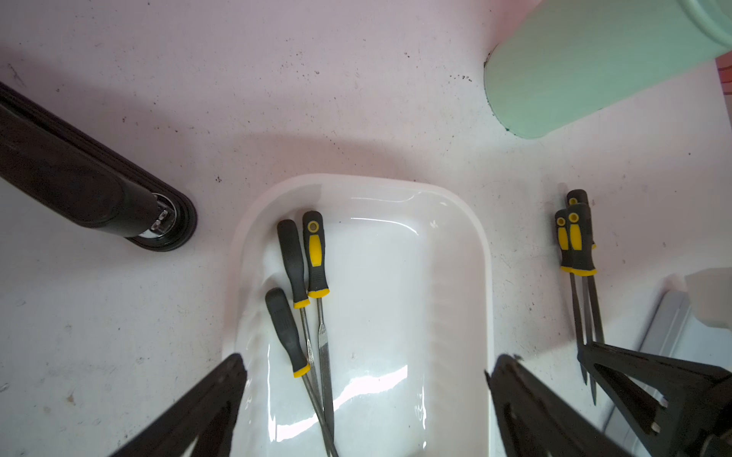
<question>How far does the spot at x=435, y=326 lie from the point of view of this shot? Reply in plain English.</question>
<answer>The spot at x=435, y=326 has a depth from the camera of 224 millimetres.</answer>
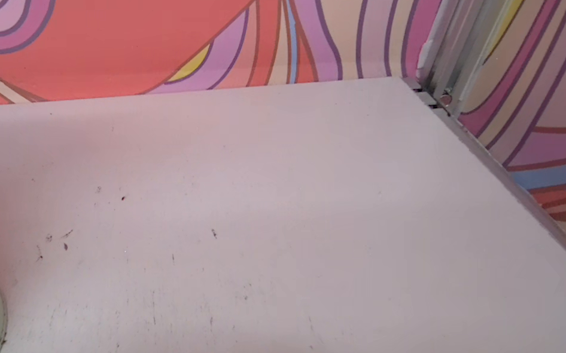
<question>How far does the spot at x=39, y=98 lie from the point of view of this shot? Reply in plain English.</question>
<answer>The spot at x=39, y=98 has a depth from the camera of 390 millimetres.</answer>
